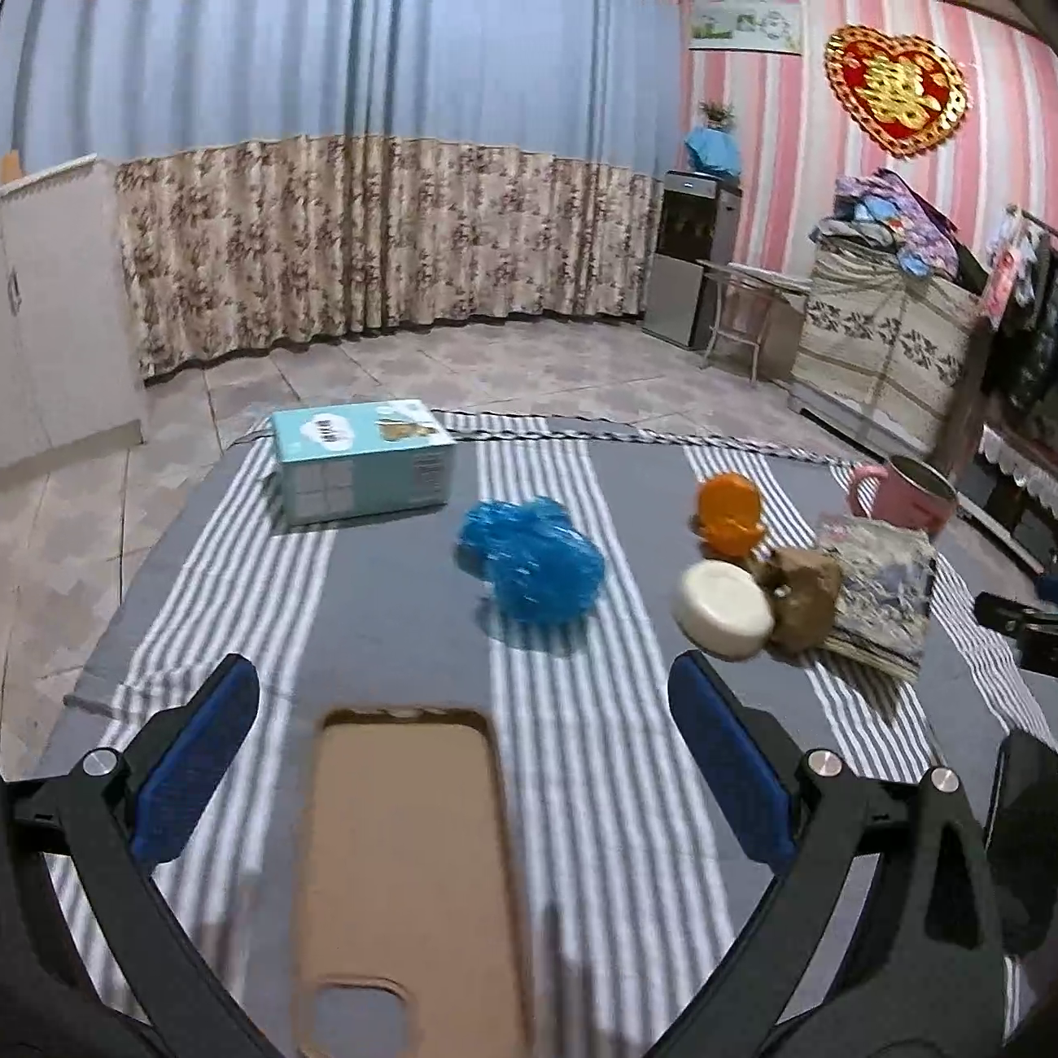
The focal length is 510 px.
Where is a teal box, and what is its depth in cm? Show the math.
Location: (364, 461)
Edges: (275, 471), (453, 457)
Span in the image = √((453 - 275)² + (471 - 457)²) = 179 px
Real span ≈ 10.9 cm
Depth = focal length × real span / span in the image = 510 × 10.9 / 179 = 31.1 cm
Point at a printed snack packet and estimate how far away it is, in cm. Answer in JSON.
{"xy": [878, 595], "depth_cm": 21.9}
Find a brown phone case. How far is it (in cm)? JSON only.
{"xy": [408, 880], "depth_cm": 14.0}
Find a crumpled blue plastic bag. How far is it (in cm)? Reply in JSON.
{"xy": [532, 562], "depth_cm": 23.1}
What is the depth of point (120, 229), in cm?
133.9
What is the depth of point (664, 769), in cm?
17.9
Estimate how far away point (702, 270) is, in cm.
225.4
